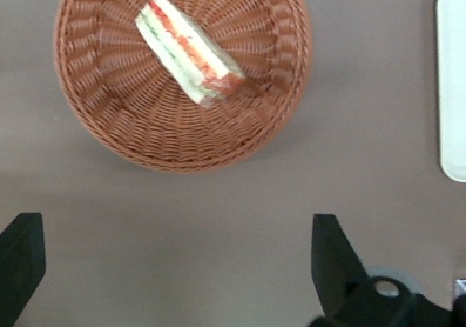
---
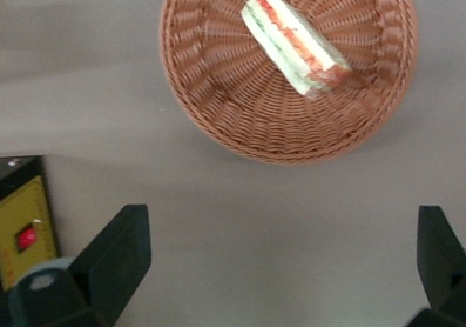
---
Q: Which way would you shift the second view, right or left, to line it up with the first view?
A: left
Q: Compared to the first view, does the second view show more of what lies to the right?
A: no
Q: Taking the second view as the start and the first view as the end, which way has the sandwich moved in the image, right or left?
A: left
